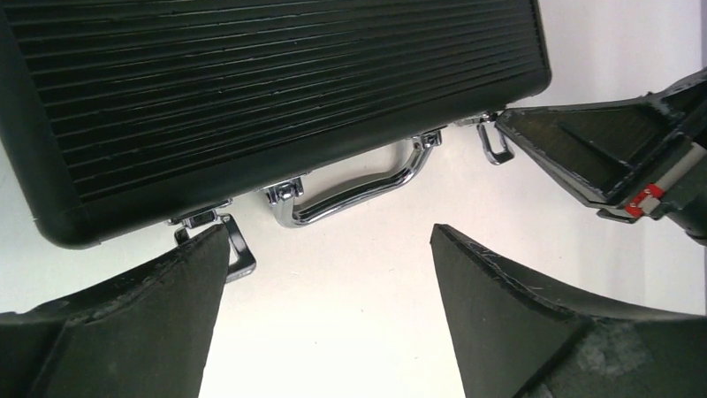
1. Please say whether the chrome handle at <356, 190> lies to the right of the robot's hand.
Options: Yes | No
Yes
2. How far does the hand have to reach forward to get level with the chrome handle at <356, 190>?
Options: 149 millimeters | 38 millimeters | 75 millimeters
75 millimeters
